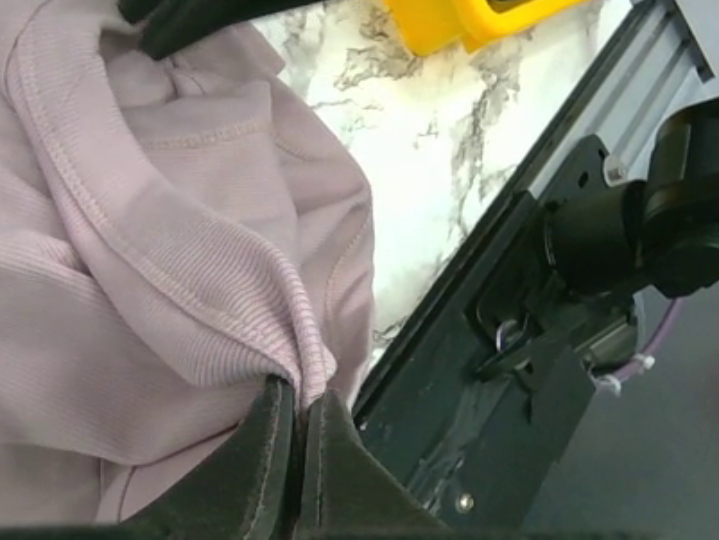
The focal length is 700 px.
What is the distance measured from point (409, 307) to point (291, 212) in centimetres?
13.7

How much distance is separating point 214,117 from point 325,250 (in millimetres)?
69

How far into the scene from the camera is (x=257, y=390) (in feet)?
0.496

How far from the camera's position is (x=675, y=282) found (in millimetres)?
377

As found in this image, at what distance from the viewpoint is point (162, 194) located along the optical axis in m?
0.188

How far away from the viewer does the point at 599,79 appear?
54.5cm

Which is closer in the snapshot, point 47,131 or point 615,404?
point 47,131

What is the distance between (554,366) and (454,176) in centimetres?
13.4

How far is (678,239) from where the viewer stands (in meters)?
0.359

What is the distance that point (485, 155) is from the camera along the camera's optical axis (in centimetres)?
44.2

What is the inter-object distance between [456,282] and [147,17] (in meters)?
0.228

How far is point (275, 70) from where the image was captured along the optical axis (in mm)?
330

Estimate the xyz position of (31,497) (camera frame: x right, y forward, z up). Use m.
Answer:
(-0.104, 0.215, -0.072)

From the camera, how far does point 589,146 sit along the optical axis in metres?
0.505

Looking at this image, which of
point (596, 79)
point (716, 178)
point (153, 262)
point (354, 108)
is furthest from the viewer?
point (596, 79)

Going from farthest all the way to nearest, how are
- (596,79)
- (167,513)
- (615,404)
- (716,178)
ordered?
(596,79)
(615,404)
(716,178)
(167,513)

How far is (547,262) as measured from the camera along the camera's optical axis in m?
0.440

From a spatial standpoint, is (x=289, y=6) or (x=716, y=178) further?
(x=716, y=178)

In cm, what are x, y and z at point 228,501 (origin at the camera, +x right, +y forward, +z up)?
(-1.6, 8.4, -2.8)

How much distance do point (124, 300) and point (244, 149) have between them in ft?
0.324

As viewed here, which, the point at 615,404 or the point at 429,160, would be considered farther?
the point at 615,404

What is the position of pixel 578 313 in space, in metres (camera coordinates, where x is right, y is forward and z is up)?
(0.139, 0.451, -0.028)

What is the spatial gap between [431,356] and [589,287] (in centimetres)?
11.8
